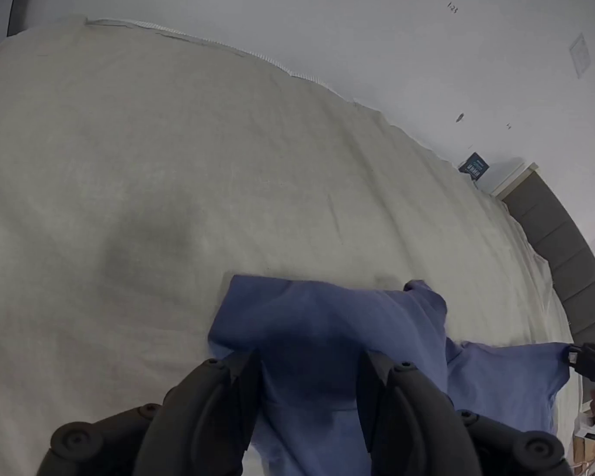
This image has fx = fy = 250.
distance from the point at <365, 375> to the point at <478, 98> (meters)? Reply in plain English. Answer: The estimated distance from the point at <478, 98> to the point at <365, 375> is 1.054 meters.
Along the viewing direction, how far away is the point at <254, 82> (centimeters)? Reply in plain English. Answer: Relative to the camera, the point at <254, 82> sits at a depth of 33.5 centimeters.
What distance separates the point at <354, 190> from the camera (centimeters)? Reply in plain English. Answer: Along the camera's viewing axis, the point at <354, 190> is 25.4 centimeters out.
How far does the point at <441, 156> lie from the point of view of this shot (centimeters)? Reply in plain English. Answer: Measured from the camera, the point at <441, 156> is 89.6 centimeters away.
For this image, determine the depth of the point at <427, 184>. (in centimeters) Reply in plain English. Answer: The point at <427, 184> appears at a camera distance of 42.2 centimeters.
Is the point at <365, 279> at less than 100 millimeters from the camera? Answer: No
